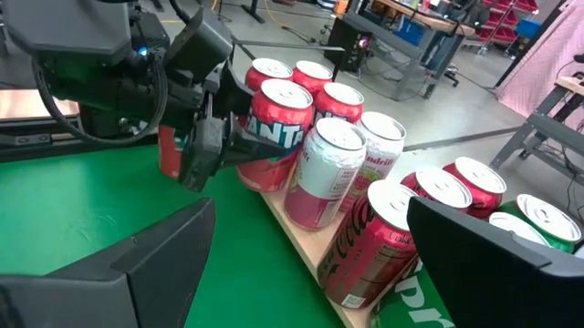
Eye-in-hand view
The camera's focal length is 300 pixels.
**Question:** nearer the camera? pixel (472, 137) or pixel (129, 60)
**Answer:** pixel (129, 60)

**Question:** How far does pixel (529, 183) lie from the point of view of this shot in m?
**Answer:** approximately 2.46 metres

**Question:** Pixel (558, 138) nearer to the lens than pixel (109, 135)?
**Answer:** no

